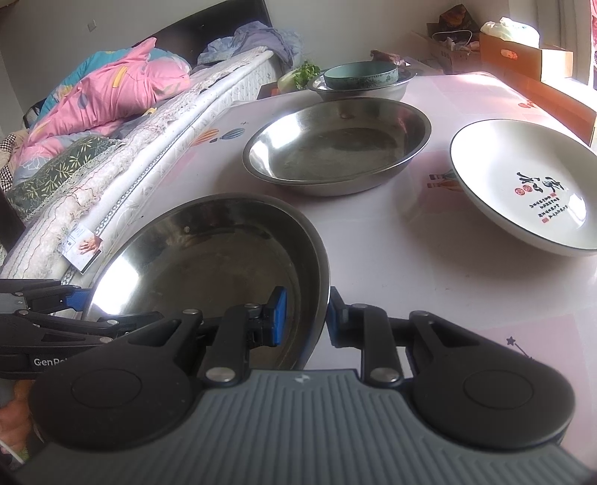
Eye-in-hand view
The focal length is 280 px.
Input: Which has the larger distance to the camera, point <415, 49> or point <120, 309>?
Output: Point <415, 49>
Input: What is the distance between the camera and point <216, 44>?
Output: 133.7 cm
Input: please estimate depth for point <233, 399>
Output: 4.8 cm
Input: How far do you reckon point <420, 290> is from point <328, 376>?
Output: 12.5 cm
